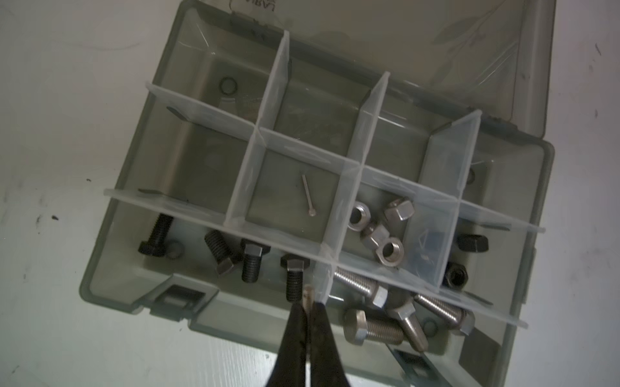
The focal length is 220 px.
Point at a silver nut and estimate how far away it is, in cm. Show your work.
Position in the image: (375, 233)
Edges: (364, 245), (384, 225)
Size in the image = √((384 - 364)² + (245 - 225)²) = 28 px
True size ≈ 2.3 cm
Distance = focal length × true size / size in the image = 220 × 2.3 / 28 = 18.1 cm
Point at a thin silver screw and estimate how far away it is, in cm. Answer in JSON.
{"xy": [311, 208], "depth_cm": 19.0}
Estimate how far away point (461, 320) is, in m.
0.183
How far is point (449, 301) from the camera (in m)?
0.145
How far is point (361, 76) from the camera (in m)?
0.163
